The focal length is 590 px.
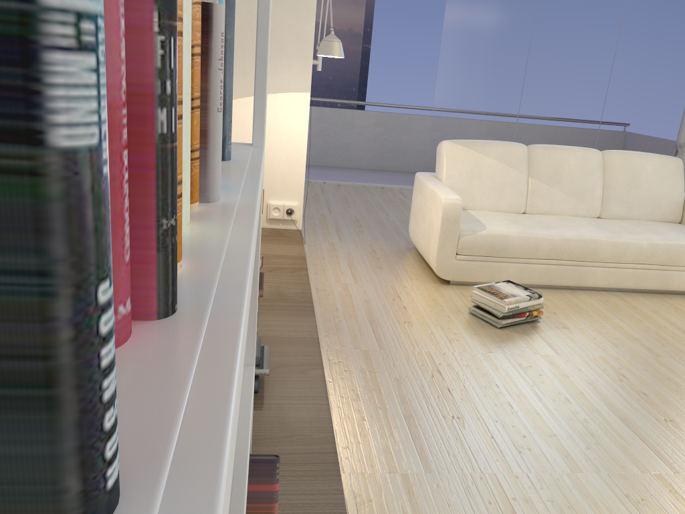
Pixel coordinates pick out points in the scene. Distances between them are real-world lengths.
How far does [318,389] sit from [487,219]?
7.33 feet

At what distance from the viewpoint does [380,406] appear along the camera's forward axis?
234 centimetres

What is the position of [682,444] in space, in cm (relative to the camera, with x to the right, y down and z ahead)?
(130, 71, 227)

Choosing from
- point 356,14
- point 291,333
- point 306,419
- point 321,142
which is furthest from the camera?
point 356,14

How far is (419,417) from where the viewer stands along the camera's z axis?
229 cm

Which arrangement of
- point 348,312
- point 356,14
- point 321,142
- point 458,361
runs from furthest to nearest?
point 356,14 → point 321,142 → point 348,312 → point 458,361

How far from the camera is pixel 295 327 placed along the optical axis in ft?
8.48

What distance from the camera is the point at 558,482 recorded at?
1982 millimetres

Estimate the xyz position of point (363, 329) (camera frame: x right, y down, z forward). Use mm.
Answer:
(107, 370, 3021)

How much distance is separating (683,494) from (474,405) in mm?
762

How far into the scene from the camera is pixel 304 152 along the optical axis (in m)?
3.98

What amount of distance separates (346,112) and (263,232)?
3.99 metres

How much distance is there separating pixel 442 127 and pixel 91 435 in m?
6.74

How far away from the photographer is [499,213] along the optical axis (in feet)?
13.6

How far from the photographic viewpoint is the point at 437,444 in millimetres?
2131

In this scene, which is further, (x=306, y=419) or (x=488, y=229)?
(x=488, y=229)

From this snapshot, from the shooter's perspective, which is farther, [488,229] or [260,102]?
[488,229]

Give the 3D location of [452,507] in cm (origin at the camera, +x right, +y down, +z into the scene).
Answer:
(34, 77, 182)

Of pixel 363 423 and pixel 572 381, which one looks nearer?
pixel 363 423

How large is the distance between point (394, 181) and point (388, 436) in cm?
516

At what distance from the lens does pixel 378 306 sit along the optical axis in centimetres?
333

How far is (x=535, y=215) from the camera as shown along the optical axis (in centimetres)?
423

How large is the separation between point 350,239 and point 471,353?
1921mm
